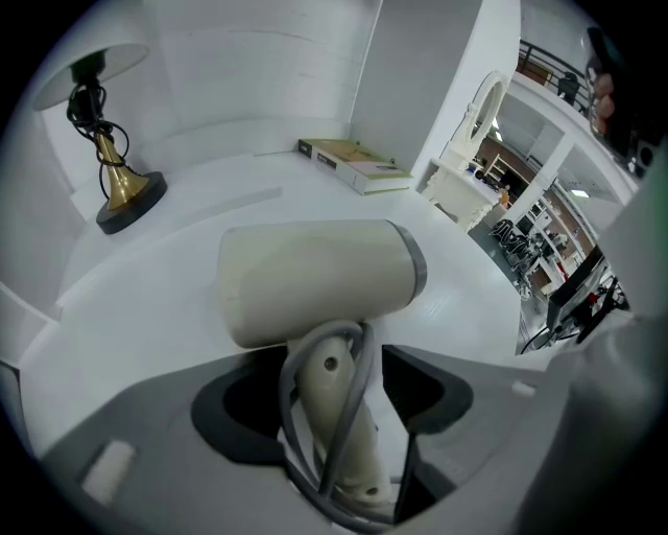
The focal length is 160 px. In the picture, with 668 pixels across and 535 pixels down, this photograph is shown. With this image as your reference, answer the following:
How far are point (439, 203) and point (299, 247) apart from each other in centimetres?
109.0

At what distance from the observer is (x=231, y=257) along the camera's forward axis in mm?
61

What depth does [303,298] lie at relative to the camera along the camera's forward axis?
6.3cm

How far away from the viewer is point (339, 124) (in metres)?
0.34

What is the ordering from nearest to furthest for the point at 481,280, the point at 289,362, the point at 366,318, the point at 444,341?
1. the point at 289,362
2. the point at 366,318
3. the point at 444,341
4. the point at 481,280

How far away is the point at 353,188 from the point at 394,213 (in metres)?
0.09

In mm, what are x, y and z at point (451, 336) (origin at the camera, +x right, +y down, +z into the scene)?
(122, 69, 136)

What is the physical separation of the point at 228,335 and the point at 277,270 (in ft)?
0.28

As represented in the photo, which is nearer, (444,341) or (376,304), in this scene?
(376,304)

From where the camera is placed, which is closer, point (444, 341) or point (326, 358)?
point (326, 358)

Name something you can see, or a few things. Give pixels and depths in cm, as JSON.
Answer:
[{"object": "hair dryer", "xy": [312, 281], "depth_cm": 6.5}]

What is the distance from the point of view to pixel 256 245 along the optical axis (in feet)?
0.21

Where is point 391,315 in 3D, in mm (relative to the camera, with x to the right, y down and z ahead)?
(53, 41, 139)

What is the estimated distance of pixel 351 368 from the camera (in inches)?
2.57

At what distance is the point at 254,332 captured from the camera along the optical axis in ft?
0.21

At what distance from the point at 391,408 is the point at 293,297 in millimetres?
115

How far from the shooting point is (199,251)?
134mm

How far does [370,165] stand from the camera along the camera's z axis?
10.72 inches
